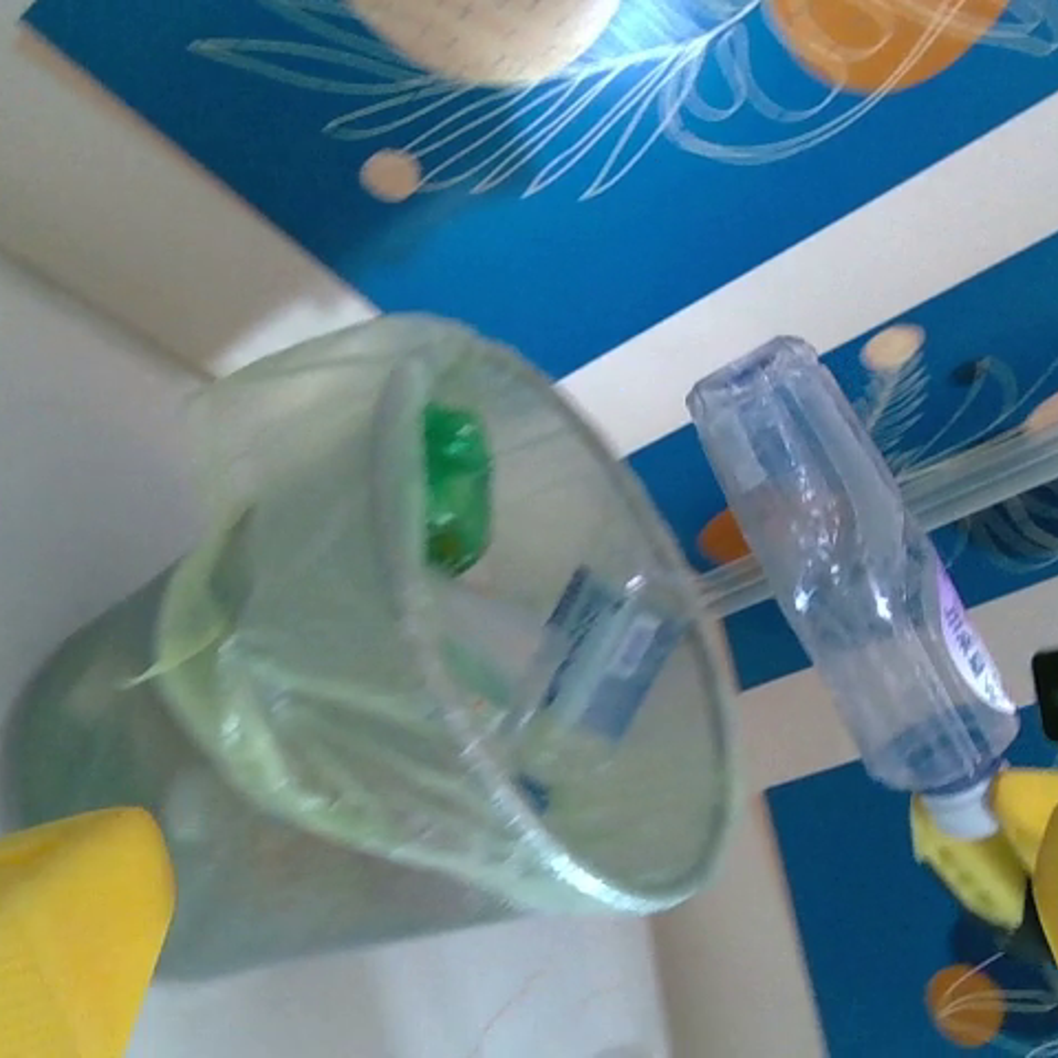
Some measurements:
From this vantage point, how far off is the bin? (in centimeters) 28.8
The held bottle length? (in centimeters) 18.5
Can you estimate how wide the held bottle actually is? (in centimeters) 5.4
